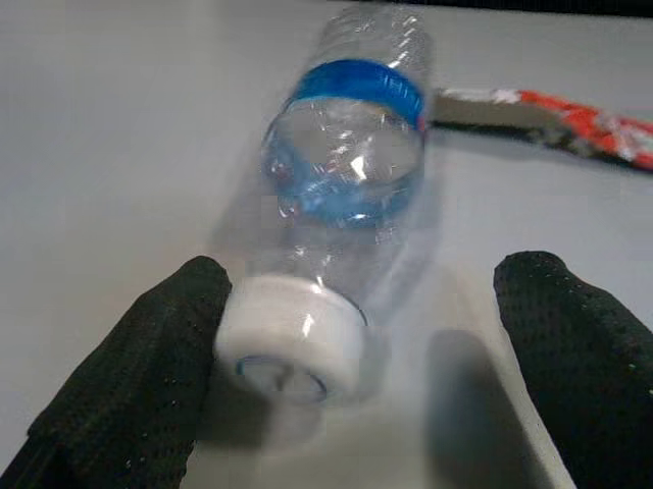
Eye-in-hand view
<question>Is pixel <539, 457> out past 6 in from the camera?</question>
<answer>nope</answer>
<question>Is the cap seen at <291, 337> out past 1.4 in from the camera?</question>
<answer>yep</answer>
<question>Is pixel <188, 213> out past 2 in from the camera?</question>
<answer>yep</answer>
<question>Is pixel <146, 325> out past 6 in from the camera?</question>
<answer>nope</answer>
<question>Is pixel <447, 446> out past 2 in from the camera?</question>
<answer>yep</answer>
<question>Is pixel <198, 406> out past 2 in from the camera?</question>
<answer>yep</answer>
